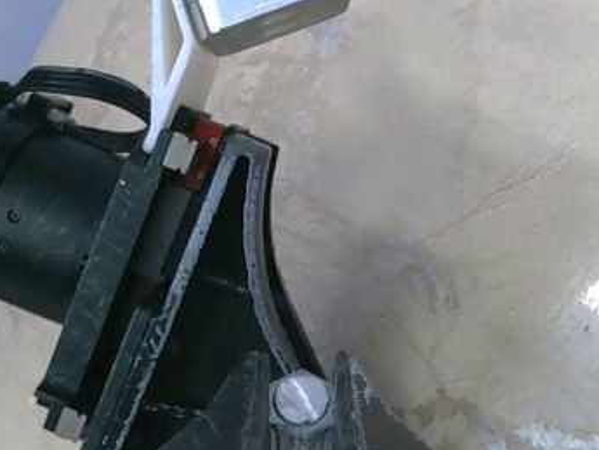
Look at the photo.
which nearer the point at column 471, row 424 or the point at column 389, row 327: point at column 471, row 424
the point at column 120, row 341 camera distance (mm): 188
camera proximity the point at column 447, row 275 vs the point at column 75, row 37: point at column 447, row 275
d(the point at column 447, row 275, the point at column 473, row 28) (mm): 105
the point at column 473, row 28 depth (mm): 283
